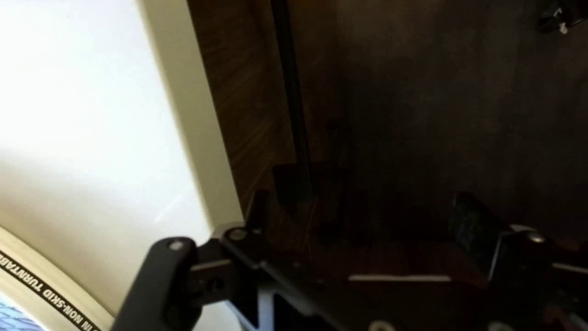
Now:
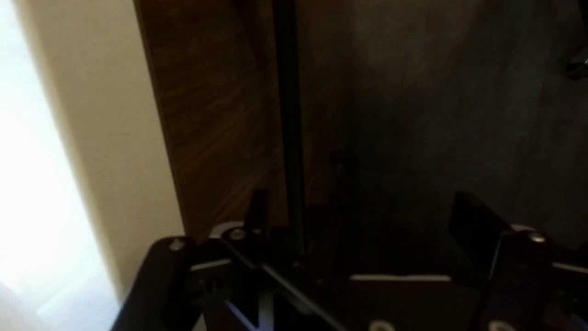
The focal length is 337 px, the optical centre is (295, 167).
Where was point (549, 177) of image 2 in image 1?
[532, 129]
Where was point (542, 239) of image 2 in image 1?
on the gripper
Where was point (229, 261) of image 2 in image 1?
on the gripper
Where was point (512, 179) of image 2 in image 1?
[499, 134]
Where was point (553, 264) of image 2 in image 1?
on the gripper
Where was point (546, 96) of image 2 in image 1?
[523, 52]
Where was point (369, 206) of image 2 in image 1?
[368, 175]
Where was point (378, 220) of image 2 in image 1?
[377, 187]
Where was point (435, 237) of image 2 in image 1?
[432, 198]
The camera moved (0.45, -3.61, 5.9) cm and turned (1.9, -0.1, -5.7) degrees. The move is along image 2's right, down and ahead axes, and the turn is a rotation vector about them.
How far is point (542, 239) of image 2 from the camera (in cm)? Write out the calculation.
In image 1: it moves with the camera, so can't triangulate
Depth by eye ≈ 11.5 cm
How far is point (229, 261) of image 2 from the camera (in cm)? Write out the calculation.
In image 1: it moves with the camera, so can't triangulate
Depth by eye ≈ 11.1 cm
